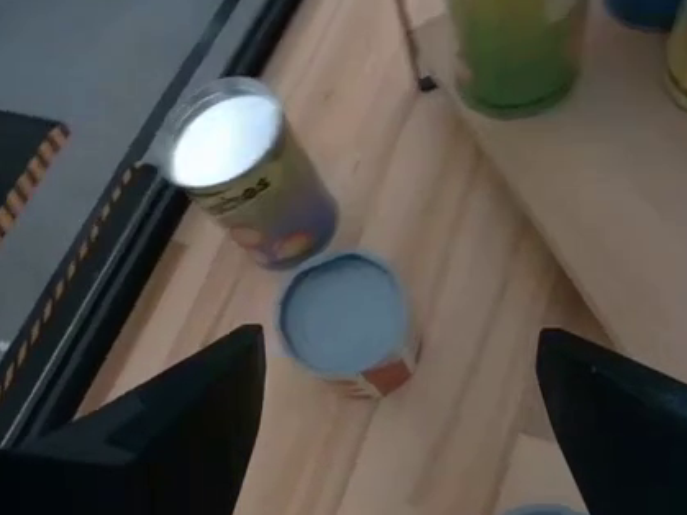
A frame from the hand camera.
Range to point 415,87 in cm? Format: JSON
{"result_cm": 36.9}
Range to point 666,425 in cm? Format: JSON
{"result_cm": 6.8}
Range to point 292,402 in cm? Format: JSON
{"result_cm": 29.6}
Range to point 577,505 in cm? Format: JSON
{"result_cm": 23.5}
Range to point 504,453 in cm? Format: JSON
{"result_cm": 25.4}
Range to point 486,245 in cm? Format: JSON
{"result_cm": 30.3}
Camera-to-point 304,204 range in cm? Format: JSON
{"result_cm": 29.7}
need distance point 292,402 to point 486,245
Give it in cm. Format: JSON
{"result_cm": 14.1}
